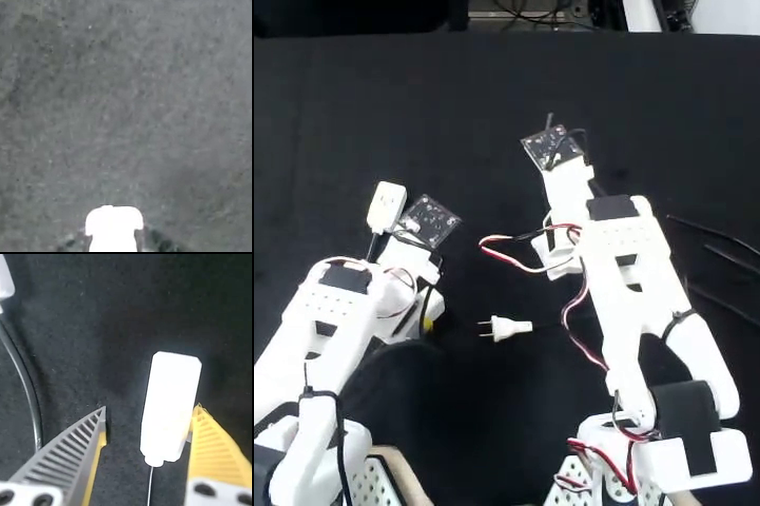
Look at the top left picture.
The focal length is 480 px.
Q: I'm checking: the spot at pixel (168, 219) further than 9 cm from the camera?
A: Yes.
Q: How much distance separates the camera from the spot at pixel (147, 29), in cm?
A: 15.0 cm.
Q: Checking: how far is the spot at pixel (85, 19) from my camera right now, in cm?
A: 14.9 cm.
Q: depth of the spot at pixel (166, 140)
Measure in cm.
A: 15.5 cm.
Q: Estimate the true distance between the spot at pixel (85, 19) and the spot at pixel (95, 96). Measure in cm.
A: 2.3 cm.
